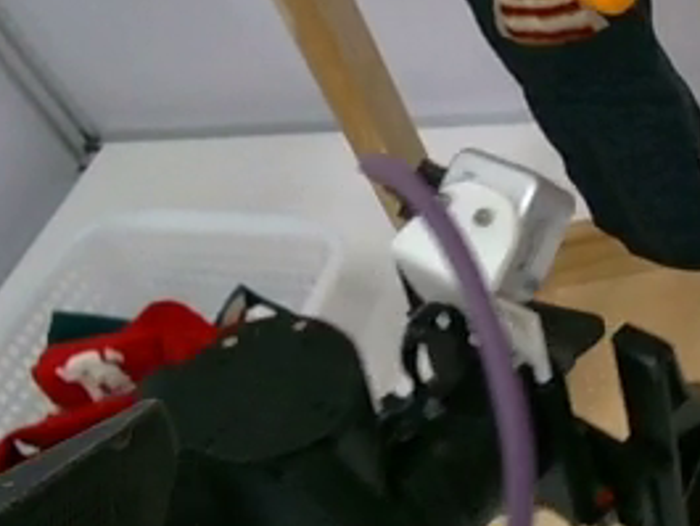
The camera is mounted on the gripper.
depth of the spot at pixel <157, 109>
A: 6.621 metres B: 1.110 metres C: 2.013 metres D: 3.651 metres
B

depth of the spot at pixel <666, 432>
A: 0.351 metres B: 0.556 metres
A

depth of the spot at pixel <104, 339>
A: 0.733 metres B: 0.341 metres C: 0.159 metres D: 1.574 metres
A

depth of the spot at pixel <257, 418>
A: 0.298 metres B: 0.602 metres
A

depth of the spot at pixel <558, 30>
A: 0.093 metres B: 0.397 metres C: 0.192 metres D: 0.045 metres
B

